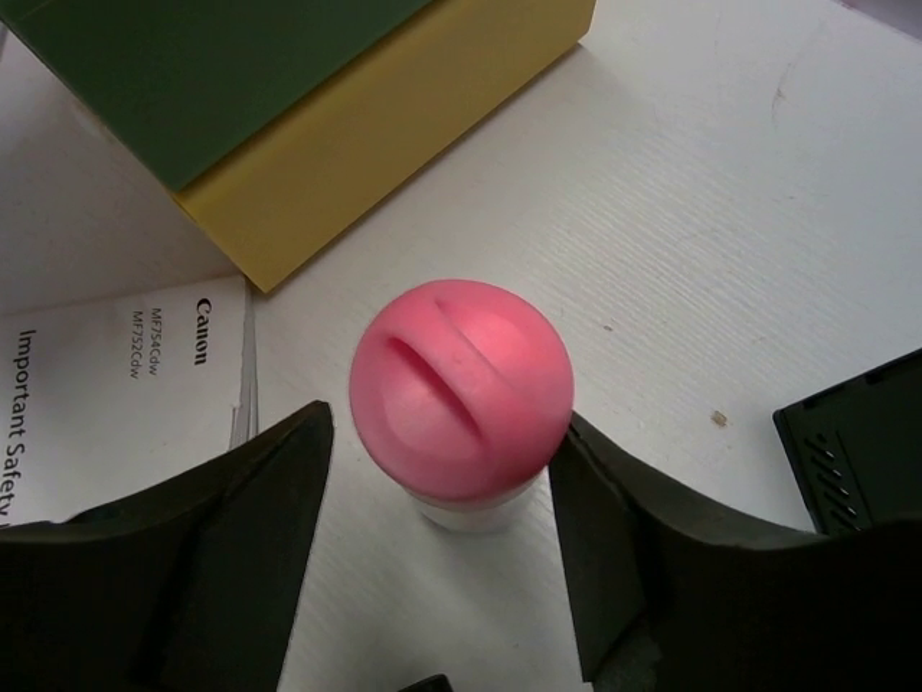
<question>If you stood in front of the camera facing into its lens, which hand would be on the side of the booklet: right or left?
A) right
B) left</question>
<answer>A)</answer>
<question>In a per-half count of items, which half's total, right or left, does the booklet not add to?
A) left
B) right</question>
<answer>B)</answer>
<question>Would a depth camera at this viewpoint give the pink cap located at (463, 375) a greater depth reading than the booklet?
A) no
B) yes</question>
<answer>A)</answer>
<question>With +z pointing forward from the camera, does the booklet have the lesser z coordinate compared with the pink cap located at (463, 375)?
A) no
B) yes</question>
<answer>A)</answer>
